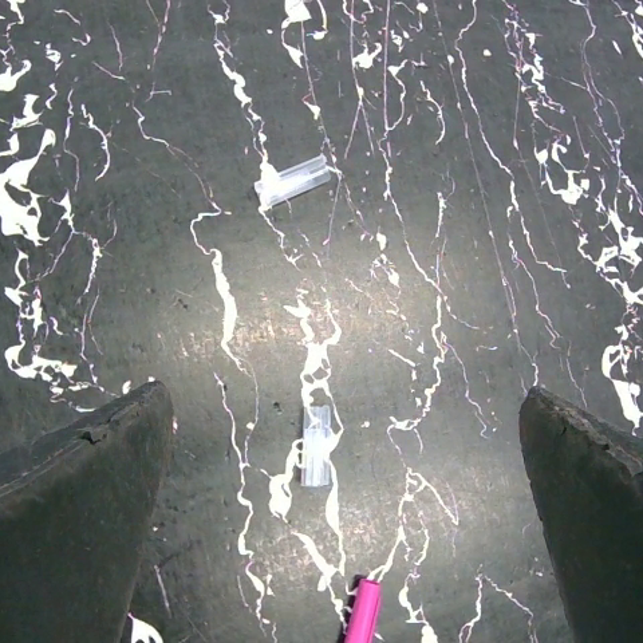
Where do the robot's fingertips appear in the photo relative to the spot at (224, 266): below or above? Below.
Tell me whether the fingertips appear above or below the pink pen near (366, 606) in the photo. Above.
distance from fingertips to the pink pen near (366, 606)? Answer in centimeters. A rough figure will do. Roughly 18 centimeters.
